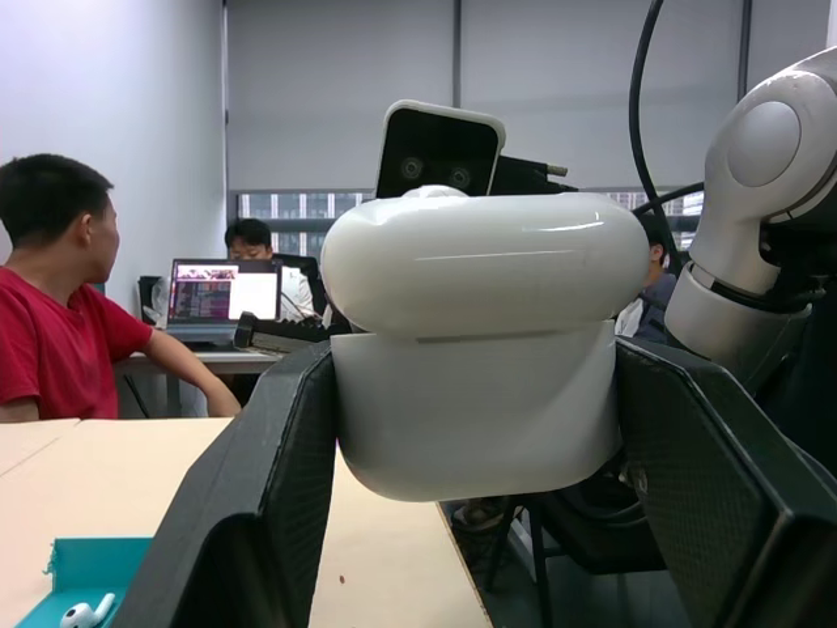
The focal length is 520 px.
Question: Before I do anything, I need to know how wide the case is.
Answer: around 4.9 centimeters

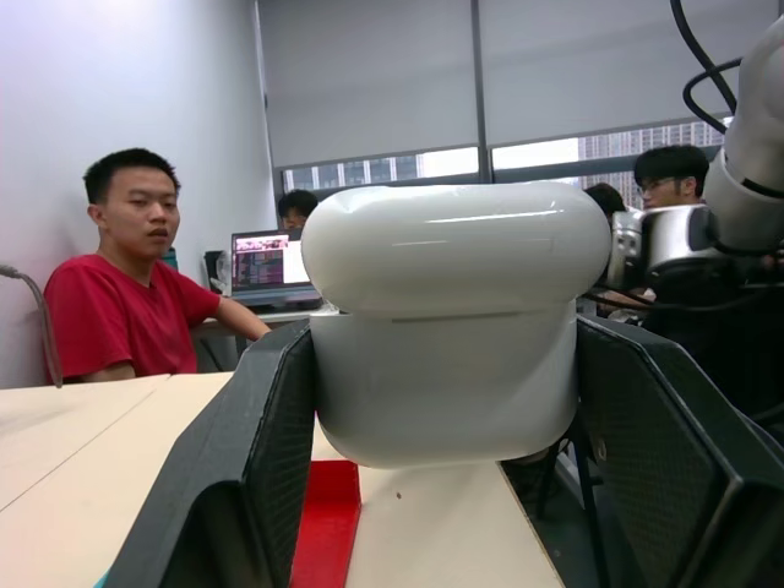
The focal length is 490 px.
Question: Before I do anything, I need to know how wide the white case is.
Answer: around 5.0 centimeters

